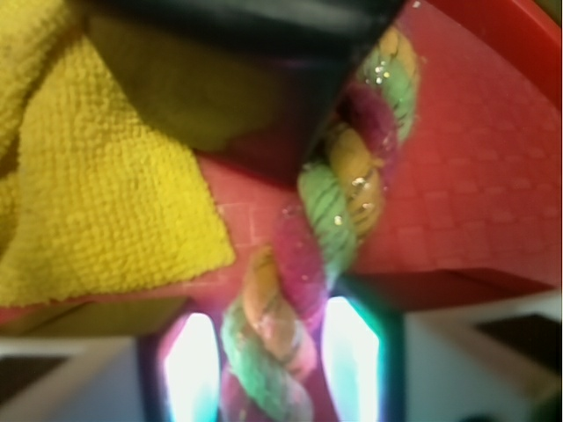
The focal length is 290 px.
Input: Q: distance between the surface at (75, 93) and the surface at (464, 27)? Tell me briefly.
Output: approx 10.5 centimetres
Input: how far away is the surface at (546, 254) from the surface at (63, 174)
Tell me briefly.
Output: 11.9 centimetres or so.
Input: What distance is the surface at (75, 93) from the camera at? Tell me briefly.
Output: 6.2 centimetres or so.
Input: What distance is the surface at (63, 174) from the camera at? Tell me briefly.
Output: I'd say 6.3 centimetres.
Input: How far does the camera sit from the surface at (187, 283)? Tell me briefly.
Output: The depth is 6.7 centimetres.
